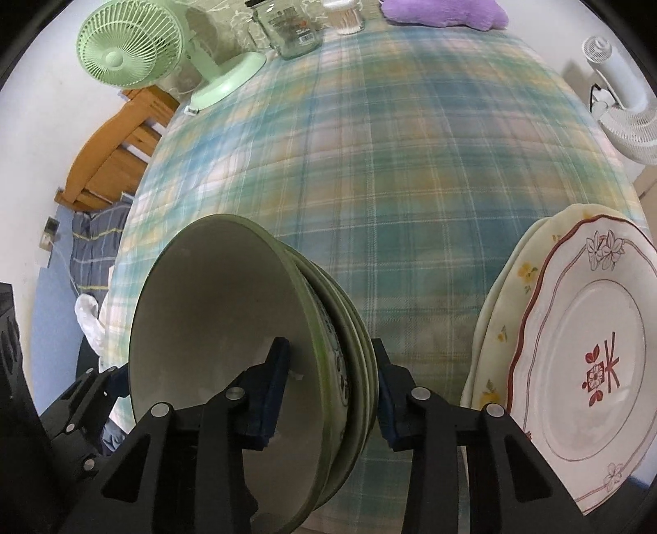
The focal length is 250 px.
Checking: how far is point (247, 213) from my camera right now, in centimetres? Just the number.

21.7

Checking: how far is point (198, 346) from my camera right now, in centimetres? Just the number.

12.4

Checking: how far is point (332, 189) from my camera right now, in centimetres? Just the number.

19.2

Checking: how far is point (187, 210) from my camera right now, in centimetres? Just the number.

25.5

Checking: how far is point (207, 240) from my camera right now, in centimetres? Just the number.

9.3

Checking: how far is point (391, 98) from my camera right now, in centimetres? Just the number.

19.9

